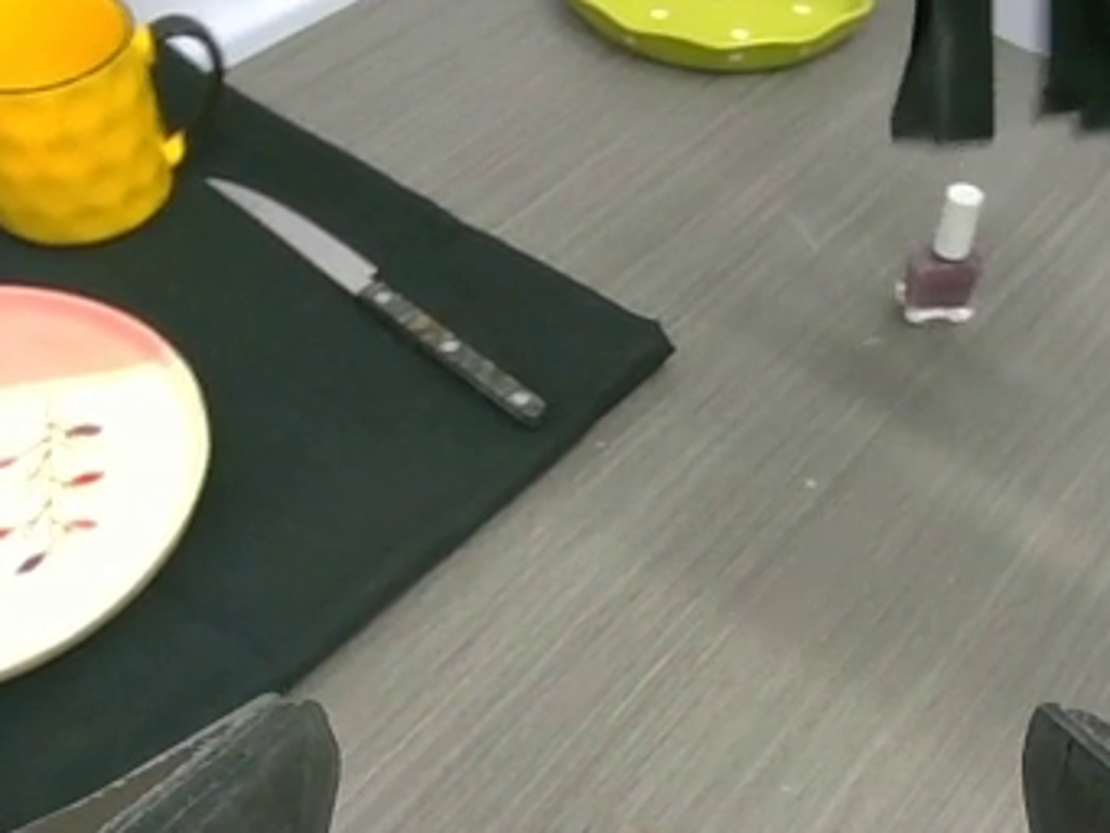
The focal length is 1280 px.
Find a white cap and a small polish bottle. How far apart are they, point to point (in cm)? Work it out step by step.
White cap: at (958, 213), depth ≈ 58.3 cm
Small polish bottle: at (939, 287), depth ≈ 59.9 cm
Gap in the image plane ≈ 3.1 cm
Depth gap = 59.9 − 58.3 = 1.6 cm
Straight-line distance = √(gap in the image plane² + depth gap²) = √(3.1² + 1.6²) = 3.5 cm
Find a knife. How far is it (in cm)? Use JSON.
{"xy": [307, 239], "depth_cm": 59.4}
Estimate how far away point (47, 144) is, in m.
0.538
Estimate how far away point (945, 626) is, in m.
0.503
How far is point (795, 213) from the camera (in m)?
0.649
